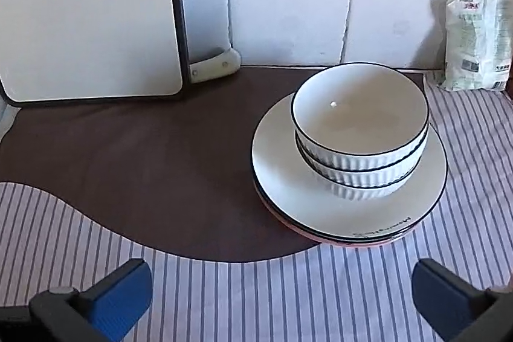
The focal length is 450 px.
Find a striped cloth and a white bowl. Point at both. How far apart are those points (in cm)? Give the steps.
Striped cloth: pixel (320, 316), depth ≈ 39.5 cm
White bowl: pixel (357, 117), depth ≈ 39.6 cm
Difference in the image plane ≈ 18.4 cm
Depth difference = 39.6 - 39.5 = 0.1 cm
Straight-line distance = √(difference in the image plane² + depth difference²) = √(18.4² + 0.1²) = 18.4 cm
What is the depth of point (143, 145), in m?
0.513
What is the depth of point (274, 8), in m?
0.539
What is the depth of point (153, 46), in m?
0.505
